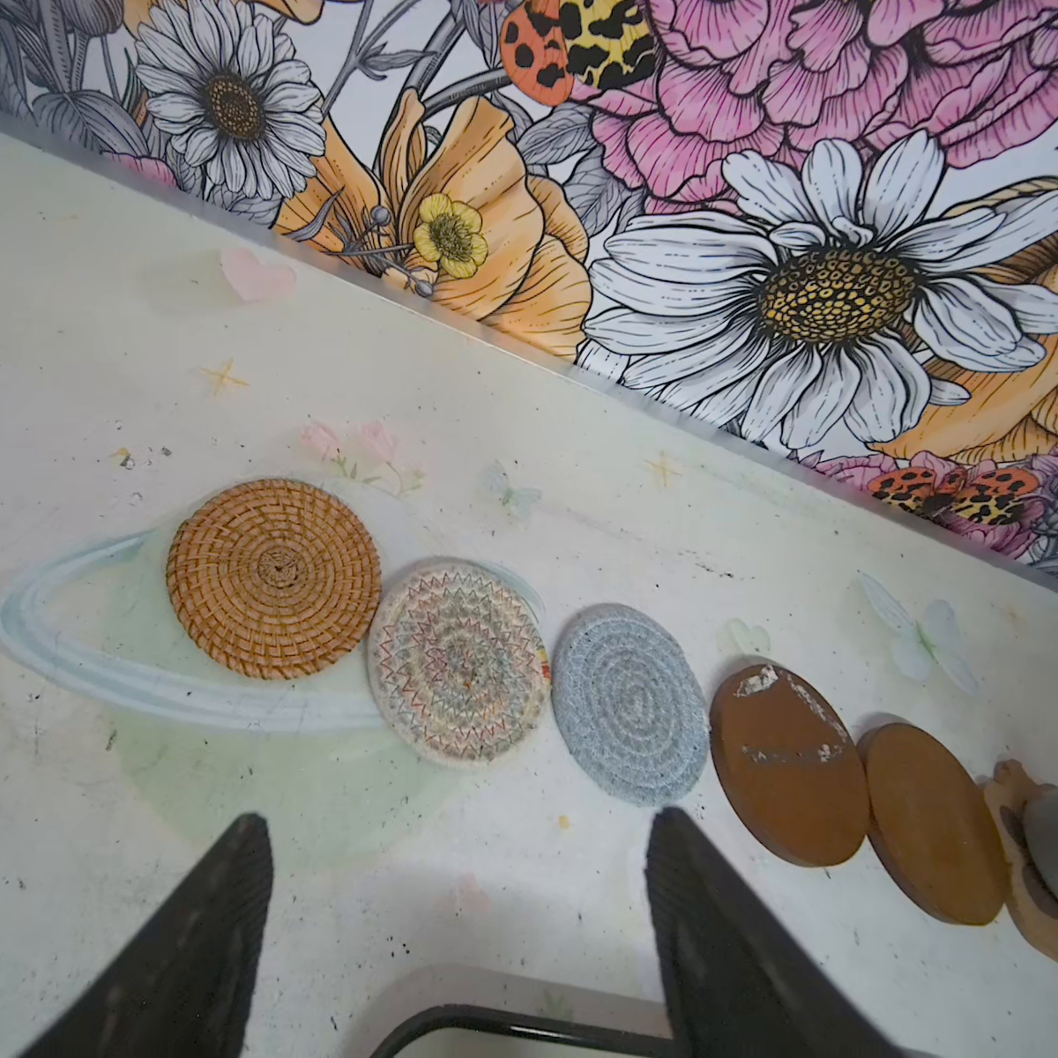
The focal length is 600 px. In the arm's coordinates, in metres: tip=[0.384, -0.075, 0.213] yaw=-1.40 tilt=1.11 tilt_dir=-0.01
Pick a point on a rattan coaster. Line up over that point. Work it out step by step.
Rattan coaster: pixel (270, 556)
Going straight down, the gripper lands at: (289, 922)
Error right in the image ≈ -0.034 m
Error up in the image ≈ 0.153 m
Image right, in the arm's axes = (cos(yaw), sin(yaw)) = (cos(-1.40), sin(-1.40)) = (0.170, -0.985)
Image up, in the arm's axes = (-sin(yaw), cos(yaw)) = (0.985, 0.170)
Move = error right * image right + error up * image up = -0.034 * (0.170, -0.985) + 0.153 * (0.985, 0.170) = (0.145, 0.059) m
Goal = tip + move = (0.384, -0.075) + (0.145, 0.059) = (0.529, -0.016) m
Length of the move = sqrt(0.145^2 + 0.059^2) = 0.157 m
Lined up before moving (within 0.02 m)? 0.157 >= 0.02, so no
